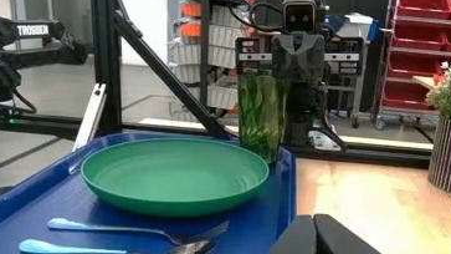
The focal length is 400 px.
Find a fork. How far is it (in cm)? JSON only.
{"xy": [59, 223], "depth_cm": 44.7}
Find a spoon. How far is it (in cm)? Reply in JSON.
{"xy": [185, 253], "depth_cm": 38.0}
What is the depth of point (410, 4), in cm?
407.3
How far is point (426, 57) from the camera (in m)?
4.15
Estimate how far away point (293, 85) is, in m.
0.71
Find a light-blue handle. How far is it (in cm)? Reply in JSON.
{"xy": [36, 247], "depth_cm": 40.0}
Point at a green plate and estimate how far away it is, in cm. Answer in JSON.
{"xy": [168, 177], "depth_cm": 58.2}
